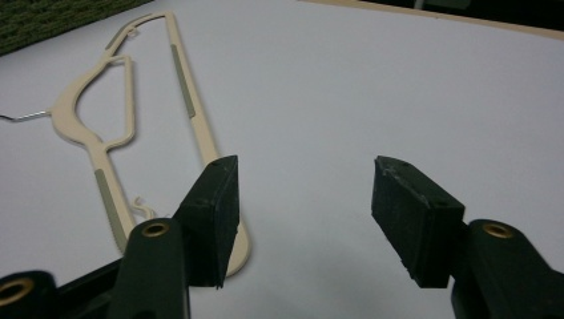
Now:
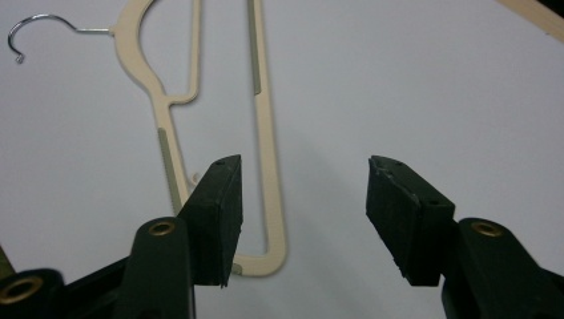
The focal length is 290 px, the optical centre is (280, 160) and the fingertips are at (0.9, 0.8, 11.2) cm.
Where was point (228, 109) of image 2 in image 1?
[166, 139]
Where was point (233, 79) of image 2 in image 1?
[169, 116]
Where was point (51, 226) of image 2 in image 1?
out of view
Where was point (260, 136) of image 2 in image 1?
[201, 151]
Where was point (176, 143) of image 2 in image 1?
[116, 179]
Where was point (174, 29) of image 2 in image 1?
[110, 96]
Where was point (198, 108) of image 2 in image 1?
[137, 147]
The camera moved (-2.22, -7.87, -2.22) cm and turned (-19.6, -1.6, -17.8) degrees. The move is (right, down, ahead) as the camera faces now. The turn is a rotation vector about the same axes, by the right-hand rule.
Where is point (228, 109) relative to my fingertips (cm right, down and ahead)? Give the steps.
Match in image 1: (166, 139)
Lens distortion: small
With the camera's turn undone = (166, 139) rotated by (19.6, 1.6, 17.8) degrees = (193, -3)
Disparity in y = -3 - 109 = -112 px
Pixels from centre = -3 - 160 = -163 px
Depth = (focal length * move down - pixels from centre * move ahead) / disparity = (290 * (-7.87) - (-163) * (-2.22)) / (-112) = (-2282.3 - 361.86) / (-112) = -2644.16 / (-112) = 23.6 cm
Right of the camera = (x - centre x) * depth / focal length = (228 - 280) * 23.6 / 290 = -4.2 cm
Down from the camera = (y - centre y) * depth / focal length = (109 - 160) * 23.6 / 290 = -4.2 cm
From the fingertips = (right, down, depth) - fingertips = (-4.2, -4.2, 23.6) - (0.9, 0.8, 11.2) = (-5.1, -5.0, 12.4) cm
Between the fingers? no
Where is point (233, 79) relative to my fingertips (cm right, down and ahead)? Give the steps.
Match in image 1: (169, 116)
Lens distortion: small
With the camera's turn undone = (169, 116) rotated by (19.6, 1.6, 17.8) degrees = (201, -30)
Disparity in y = -30 - 79 = -109 px
Pixels from centre = -30 - 160 = -190 px
Depth = (focal length * move down - pixels from centre * move ahead) / disparity = (290 * (-7.87) - (-190) * (-2.22)) / (-109) = (-2282.3 - 421.8) / (-109) = -2704.1 / (-109) = 24.8 cm
Right of the camera = (x - centre x) * depth / focal length = (233 - 280) * 24.8 / 290 = -4.0 cm
Down from the camera = (y - centre y) * depth / focal length = (79 - 160) * 24.8 / 290 = -6.9 cm
From the fingertips = (right, down, depth) - fingertips = (-4.0, -6.9, 24.8) - (0.9, 0.8, 11.2) = (-4.9, -7.7, 13.6) cm
Between the fingers? no
